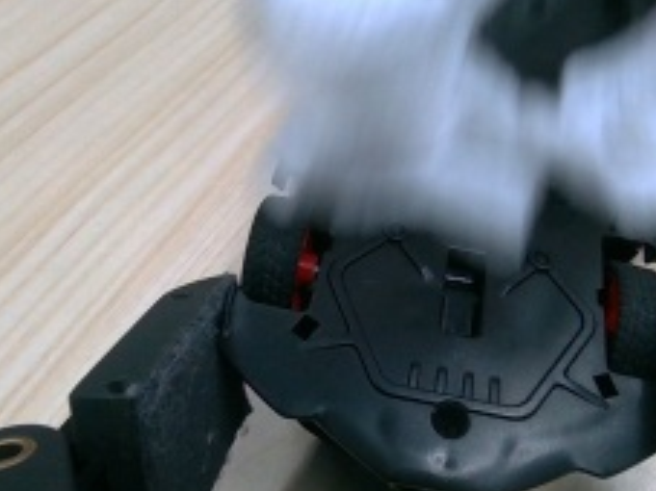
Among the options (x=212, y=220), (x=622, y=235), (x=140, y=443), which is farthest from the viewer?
(x=212, y=220)

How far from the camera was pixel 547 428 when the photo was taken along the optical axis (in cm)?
7.3

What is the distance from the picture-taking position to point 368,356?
7.9 centimetres

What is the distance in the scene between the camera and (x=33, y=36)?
210mm

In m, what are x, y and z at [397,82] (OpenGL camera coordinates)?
(0.009, 0.022, -0.084)

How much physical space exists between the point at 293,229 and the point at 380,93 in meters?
0.022

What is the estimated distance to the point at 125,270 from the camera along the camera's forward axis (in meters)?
0.151

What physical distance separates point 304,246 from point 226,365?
20mm

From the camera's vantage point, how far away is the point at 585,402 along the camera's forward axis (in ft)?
0.246

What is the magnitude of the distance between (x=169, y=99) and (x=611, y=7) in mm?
129

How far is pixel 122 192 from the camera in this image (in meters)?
0.166

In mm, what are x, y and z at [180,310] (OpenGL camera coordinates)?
(-19, -9, -84)

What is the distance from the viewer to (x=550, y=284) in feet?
0.270

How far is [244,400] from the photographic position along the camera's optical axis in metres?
0.102

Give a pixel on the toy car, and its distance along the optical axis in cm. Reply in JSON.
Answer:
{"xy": [452, 391], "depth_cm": 7.5}

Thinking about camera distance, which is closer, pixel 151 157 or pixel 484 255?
pixel 484 255

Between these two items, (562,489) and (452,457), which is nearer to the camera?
(452,457)

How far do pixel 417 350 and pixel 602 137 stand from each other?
4.4 cm
